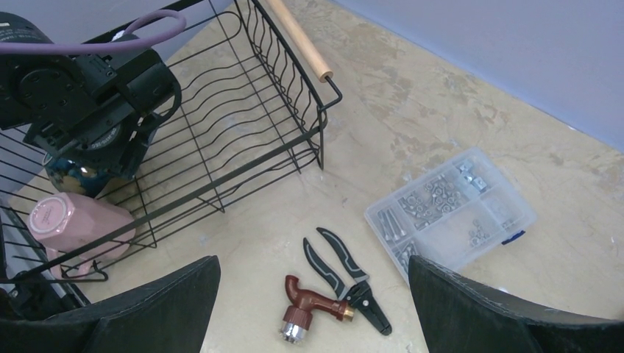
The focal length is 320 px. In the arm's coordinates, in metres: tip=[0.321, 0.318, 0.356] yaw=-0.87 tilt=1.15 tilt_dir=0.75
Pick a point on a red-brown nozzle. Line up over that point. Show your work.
Red-brown nozzle: at (302, 299)
Spot straight below the gripper: (336, 300)
Gap right in the picture ~ -0.047 m
Gap up in the picture ~ 0.000 m
Picture right, in the arm's axes = (cos(yaw), sin(yaw)) = (cos(-0.87), sin(-0.87)) = (0.645, -0.764)
Picture up, in the arm's axes = (-sin(yaw), cos(yaw)) = (0.764, 0.645)
Move = gap right * picture right + gap up * picture up = -0.047 * (0.645, -0.764) + 0.000 * (0.764, 0.645) = (-0.030, 0.036) m
New position = tip + move = (0.321, 0.318) + (-0.030, 0.036) = (0.291, 0.354) m
Length of the move = sqrt((-0.030)**2 + 0.036**2) = 0.047 m
Already lined up (within 0.02 m)? 0.047 >= 0.02, so no
